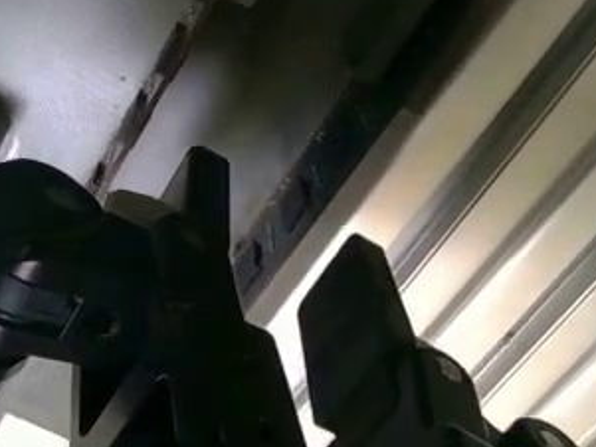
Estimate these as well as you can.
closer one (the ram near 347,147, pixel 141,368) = pixel 141,368
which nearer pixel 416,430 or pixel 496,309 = pixel 416,430
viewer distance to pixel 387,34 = 14 centimeters
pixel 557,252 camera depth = 19 centimeters
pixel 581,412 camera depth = 21 centimeters
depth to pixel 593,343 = 20 centimeters
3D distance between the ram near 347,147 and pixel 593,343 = 9 centimeters
